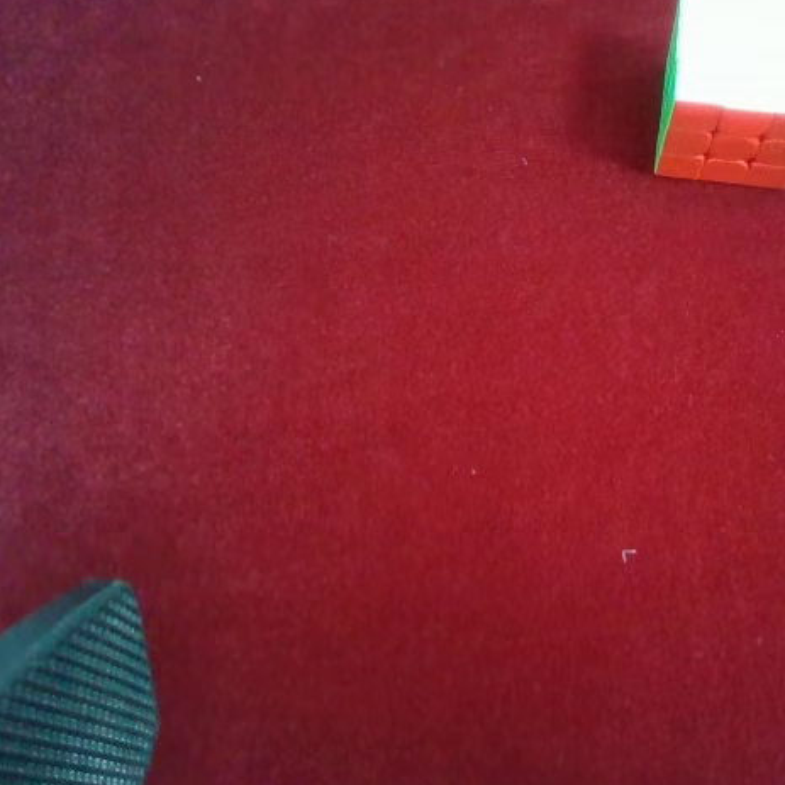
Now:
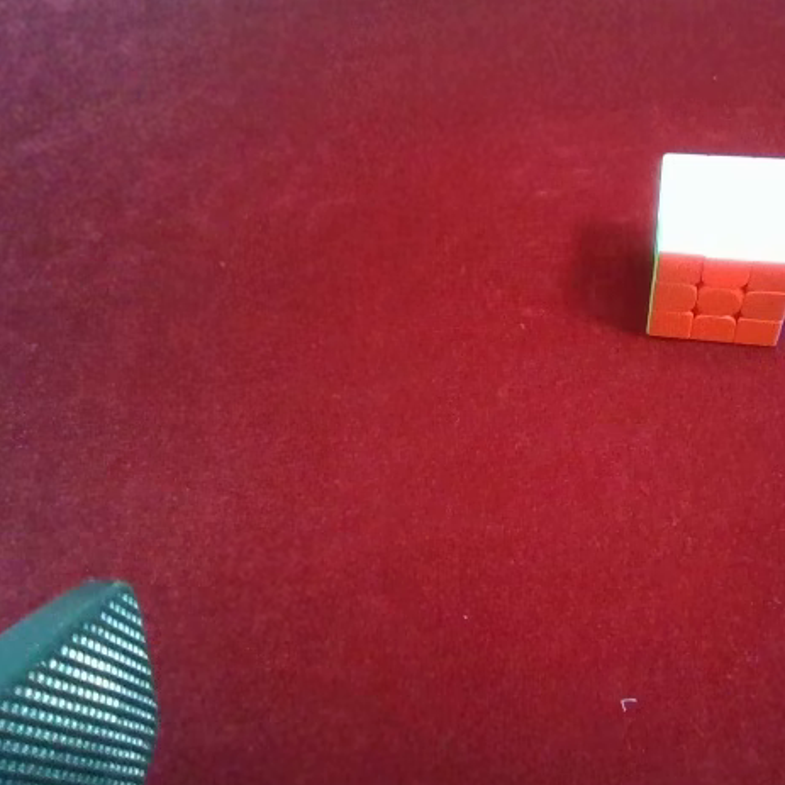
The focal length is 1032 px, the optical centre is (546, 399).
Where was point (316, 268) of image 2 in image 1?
[301, 86]
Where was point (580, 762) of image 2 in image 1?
[583, 608]
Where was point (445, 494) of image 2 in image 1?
[449, 346]
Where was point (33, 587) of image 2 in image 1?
[44, 437]
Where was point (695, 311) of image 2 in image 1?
[707, 155]
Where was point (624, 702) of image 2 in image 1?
[625, 553]
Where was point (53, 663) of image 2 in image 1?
on the gripper
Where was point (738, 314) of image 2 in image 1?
[751, 159]
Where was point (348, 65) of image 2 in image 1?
out of view
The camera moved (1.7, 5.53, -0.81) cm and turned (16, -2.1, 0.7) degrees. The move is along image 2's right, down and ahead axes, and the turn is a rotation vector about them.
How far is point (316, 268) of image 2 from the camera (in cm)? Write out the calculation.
Same point in image 1: (301, 86)
Lens distortion: small
Corrected for the turn = (301, 86) rotated by (-16, 2.1, -0.7) degrees = (348, 387)
Parallax in y = 387 - 268 = 119 px
Pixels from centre = 387 - 399 = -12 px
Depth = (focal length · move down - pixels from centre · move ahead) / parallax = (1032 · 5.53 - (-12) · (-0.81)) / 119 = (5706.96 - 9.72) / 119 = 5697.24 / 119 = 47.9 cm
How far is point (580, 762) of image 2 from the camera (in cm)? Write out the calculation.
Same point in image 1: (583, 608)
Lens distortion: small
Corrected for the turn = (583, 608) rotated by (-16, 2.1, -0.7) degrees = (632, 935)
Parallax in y = 935 - 762 = 173 px
Pixels from centre = 935 - 399 = 536 px
Depth = (focal length · move down - pixels from centre · move ahead) / parallax = (1032 · 5.53 - 536 · (-0.81)) / 173 = (5706.96 - (-434.16)) / 173 = 6141.12 / 173 = 35.5 cm
